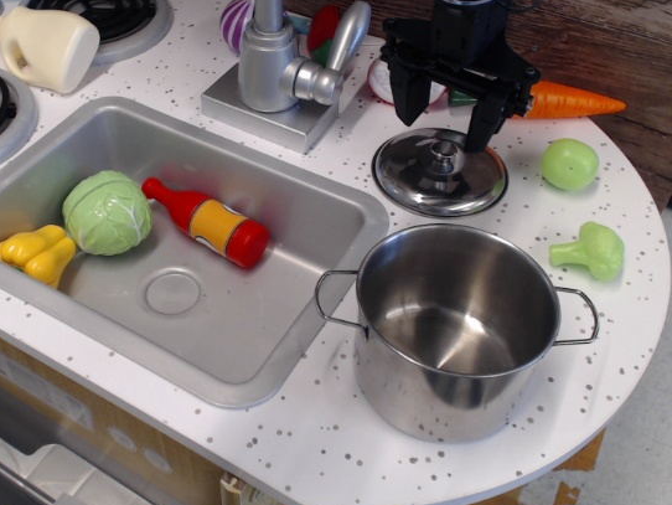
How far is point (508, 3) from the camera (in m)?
0.445
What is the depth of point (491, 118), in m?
0.452
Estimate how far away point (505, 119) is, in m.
0.478
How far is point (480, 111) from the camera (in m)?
0.454
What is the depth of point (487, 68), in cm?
43.8
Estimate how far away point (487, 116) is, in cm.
45.3
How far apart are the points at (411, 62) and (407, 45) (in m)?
0.011
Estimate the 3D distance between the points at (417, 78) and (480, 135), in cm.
5.6
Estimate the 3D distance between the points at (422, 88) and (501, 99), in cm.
7.2
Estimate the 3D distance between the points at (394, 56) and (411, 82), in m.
0.021
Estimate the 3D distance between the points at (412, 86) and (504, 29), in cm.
6.5
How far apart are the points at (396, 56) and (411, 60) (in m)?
0.010
